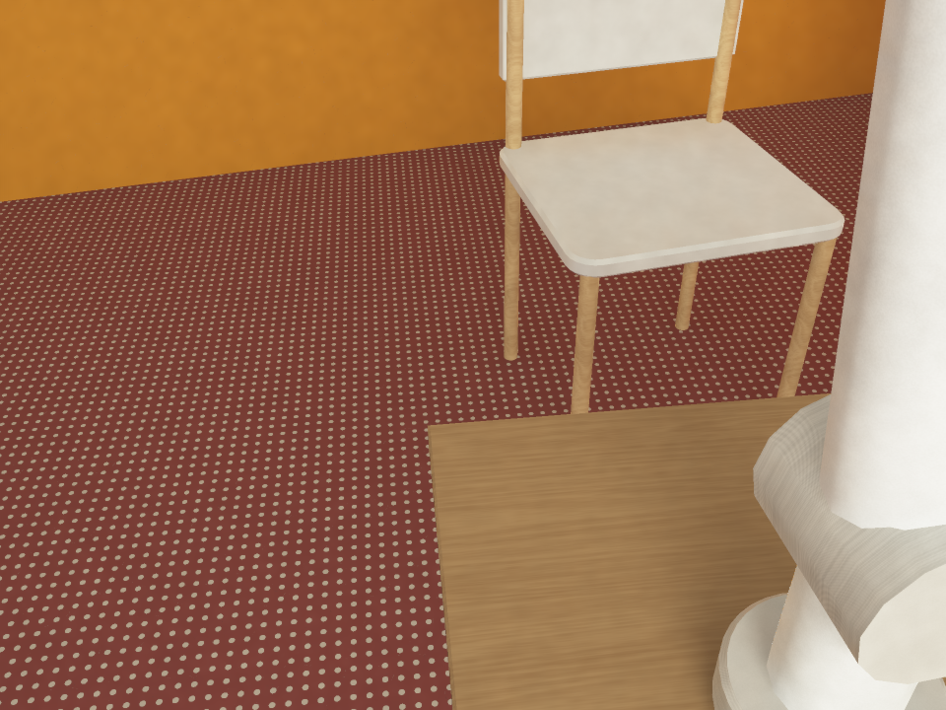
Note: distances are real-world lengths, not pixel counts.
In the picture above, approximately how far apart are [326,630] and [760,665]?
91.1 cm

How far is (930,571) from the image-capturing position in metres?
0.364

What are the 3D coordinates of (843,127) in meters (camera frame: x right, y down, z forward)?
(1.119, -0.687, 2.703)

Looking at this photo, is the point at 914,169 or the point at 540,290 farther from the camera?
the point at 540,290

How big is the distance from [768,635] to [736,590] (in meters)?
0.070

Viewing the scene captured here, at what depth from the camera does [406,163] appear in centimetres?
255.5

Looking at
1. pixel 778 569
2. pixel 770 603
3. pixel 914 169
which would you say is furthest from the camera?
pixel 778 569

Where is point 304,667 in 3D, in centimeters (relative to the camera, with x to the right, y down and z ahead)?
(-23.9, 44.2, 126.6)

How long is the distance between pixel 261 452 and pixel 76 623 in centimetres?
41.9

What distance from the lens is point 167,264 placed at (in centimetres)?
213.5

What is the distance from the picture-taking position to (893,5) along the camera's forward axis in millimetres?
277

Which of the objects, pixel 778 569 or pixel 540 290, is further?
pixel 540 290

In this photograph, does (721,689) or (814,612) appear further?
(721,689)

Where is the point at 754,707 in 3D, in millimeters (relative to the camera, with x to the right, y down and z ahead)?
(156, 195, 496)

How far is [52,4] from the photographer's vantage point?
2.158 meters

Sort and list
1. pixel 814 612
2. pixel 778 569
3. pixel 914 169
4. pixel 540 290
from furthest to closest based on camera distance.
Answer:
pixel 540 290 > pixel 778 569 > pixel 814 612 > pixel 914 169

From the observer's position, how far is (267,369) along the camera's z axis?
1.808m

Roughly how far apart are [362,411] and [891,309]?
1.429 metres

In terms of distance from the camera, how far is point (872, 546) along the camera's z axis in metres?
0.387

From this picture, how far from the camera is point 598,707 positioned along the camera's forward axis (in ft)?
1.756

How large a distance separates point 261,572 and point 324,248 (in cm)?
98.5

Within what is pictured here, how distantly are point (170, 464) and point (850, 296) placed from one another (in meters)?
1.439

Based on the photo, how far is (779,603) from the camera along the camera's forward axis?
55.1 cm
